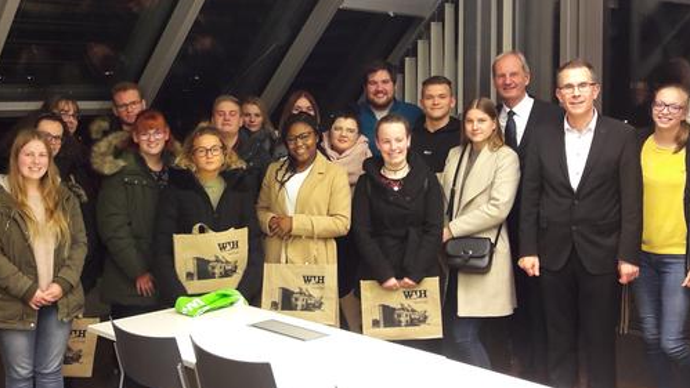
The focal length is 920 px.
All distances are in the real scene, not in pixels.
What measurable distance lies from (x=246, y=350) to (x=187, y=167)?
4.13ft

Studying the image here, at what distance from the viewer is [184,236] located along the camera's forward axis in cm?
406

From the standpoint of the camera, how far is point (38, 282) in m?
4.02

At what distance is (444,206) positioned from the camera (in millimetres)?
4463

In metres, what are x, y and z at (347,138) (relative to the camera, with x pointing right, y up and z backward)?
(0.01, 0.29, -4.79)

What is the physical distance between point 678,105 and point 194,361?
8.02 feet

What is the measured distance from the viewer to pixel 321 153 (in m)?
4.78

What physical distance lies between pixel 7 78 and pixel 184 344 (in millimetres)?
2874

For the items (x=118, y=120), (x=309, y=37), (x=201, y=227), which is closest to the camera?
(x=201, y=227)

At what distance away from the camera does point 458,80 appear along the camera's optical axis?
642 centimetres

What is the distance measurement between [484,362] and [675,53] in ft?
6.82

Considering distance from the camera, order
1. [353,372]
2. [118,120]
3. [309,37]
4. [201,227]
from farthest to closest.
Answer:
1. [309,37]
2. [118,120]
3. [201,227]
4. [353,372]

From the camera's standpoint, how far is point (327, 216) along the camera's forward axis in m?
4.40

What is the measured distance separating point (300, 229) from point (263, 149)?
2.90ft

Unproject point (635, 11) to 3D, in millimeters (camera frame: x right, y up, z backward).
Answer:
(1672, 1053, -5398)

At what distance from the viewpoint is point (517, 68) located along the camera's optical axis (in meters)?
4.81

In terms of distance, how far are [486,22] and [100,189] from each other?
2.69 metres

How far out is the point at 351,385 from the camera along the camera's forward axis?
288 cm

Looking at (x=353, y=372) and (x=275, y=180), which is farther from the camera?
(x=275, y=180)

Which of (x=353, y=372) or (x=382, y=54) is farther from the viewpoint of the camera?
(x=382, y=54)

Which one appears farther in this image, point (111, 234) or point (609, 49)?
point (609, 49)

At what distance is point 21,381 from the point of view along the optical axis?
13.4 feet

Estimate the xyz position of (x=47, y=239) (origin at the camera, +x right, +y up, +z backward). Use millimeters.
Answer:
(-1323, -203, -4056)
